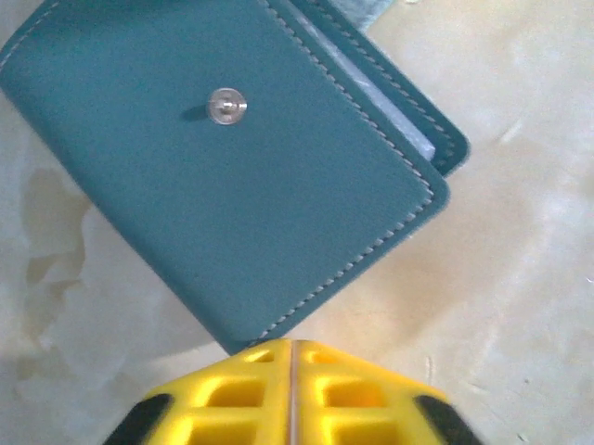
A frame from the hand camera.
From this vantage point, how far off is the teal card holder located at (233, 185)? Tell me briefly.
Looks like 9.0 centimetres.
For the log: distance between the spot at pixel (280, 115) and the teal card holder located at (233, 185)? Tell me briefly.
Looks like 2.0 centimetres.
How far is the spot at pixel (163, 163) from me, looking through this camera? Tell me briefly.
Roughly 9.2 centimetres.
Need depth of the spot at pixel (158, 411) from the camera. Tell me briefly.
6.0 centimetres, roughly.
In this picture, how far from the camera is the spot at pixel (280, 115)? Tell me briefly.
Estimated at 8.7 centimetres.
please estimate depth for the spot at pixel (512, 89)
Tell me briefly.
Looks like 9.2 centimetres.
